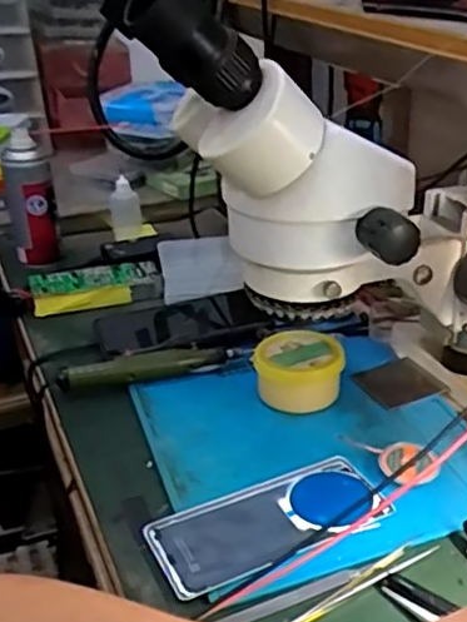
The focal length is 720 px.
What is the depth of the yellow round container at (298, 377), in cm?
63.5
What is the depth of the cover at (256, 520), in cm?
50.2
